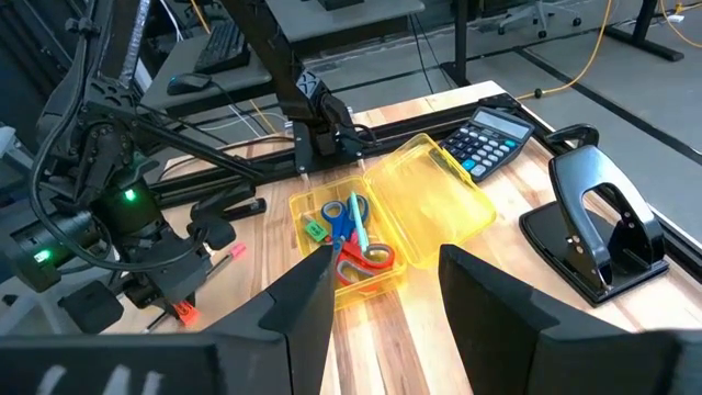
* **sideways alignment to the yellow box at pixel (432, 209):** Right by 4 inches.
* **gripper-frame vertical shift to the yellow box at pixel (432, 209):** Down by 6 inches.
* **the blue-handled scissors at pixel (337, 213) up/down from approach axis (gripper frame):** Down by 6 inches.
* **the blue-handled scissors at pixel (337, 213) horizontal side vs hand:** Left.
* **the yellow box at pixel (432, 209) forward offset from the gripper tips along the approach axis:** 16 inches.
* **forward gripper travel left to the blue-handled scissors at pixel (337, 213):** 16 inches.
